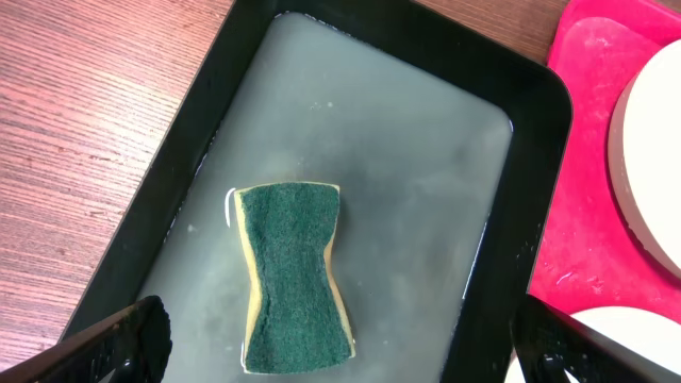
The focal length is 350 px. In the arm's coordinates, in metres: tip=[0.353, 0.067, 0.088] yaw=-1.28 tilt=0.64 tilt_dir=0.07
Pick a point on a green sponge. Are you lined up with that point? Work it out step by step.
Green sponge: at (299, 336)
Going straight down, the gripper lands at: (314, 286)
Error right in the picture ≈ -0.007 m
Error up in the picture ≈ -0.023 m
Picture right, in the arm's axes = (cos(yaw), sin(yaw)) = (cos(-1.28), sin(-1.28)) = (0.287, -0.958)
Picture up, in the arm's axes = (-sin(yaw), cos(yaw)) = (0.958, 0.287)
Move = error right × picture right + error up × picture up = -0.007 × (0.287, -0.958) + (-0.023) × (0.958, 0.287) = (-0.024, 0.000) m
New position = tip + move = (0.353, 0.067) + (-0.024, 0.000) = (0.329, 0.067) m
Distance to move = √((-0.024)² + 0.000²) = 0.024 m
Lined up (within 0.02 m)? 0.024 ≥ 0.02, so no
